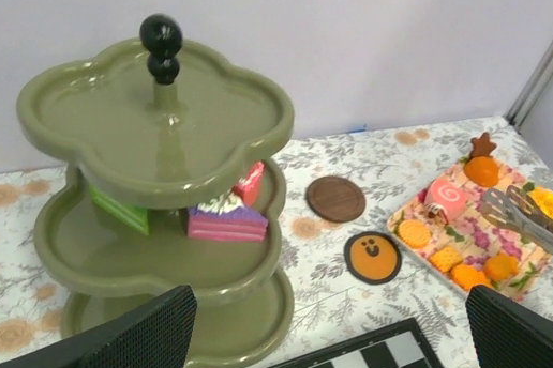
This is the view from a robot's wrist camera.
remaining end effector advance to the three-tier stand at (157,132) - 8.1 inches
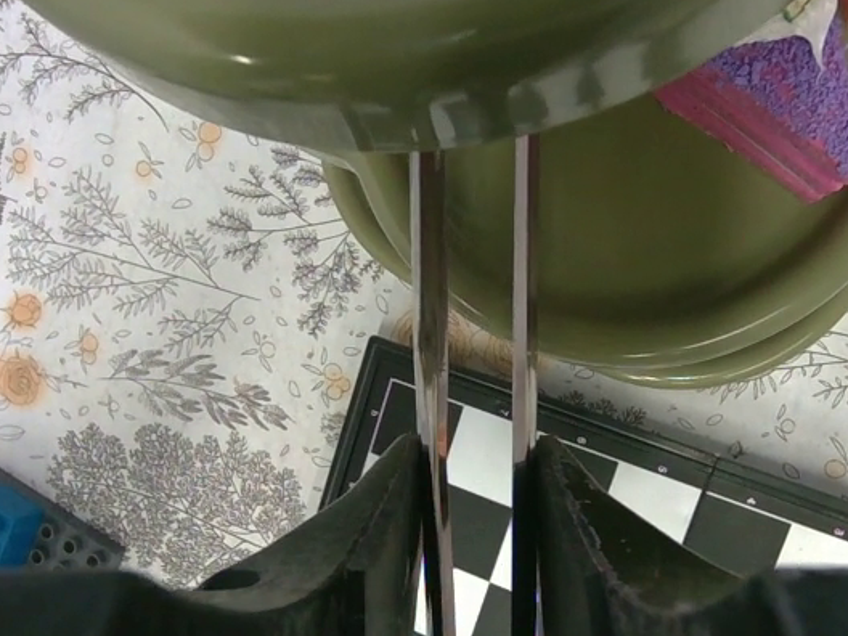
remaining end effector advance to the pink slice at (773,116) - 1.8 inches
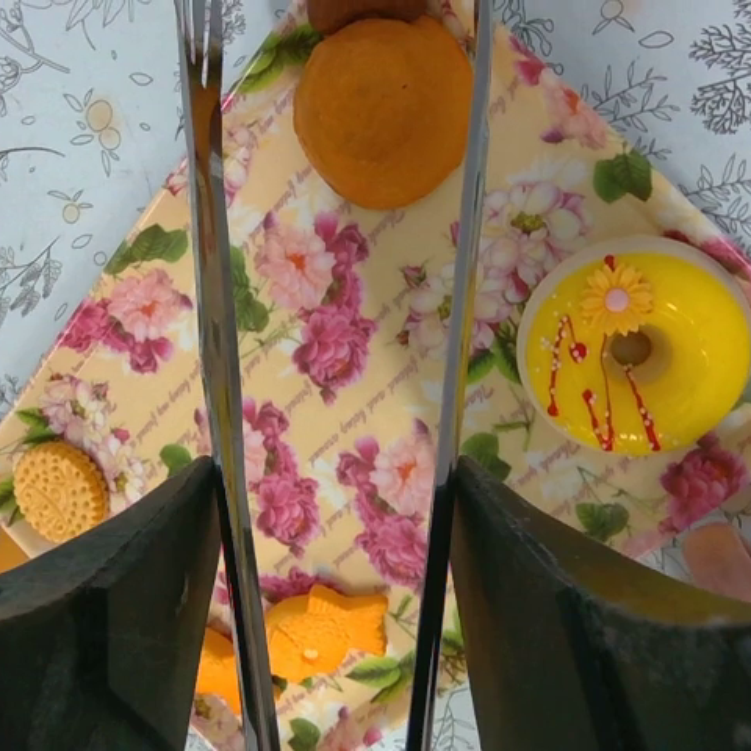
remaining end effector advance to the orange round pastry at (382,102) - 4.5 inches
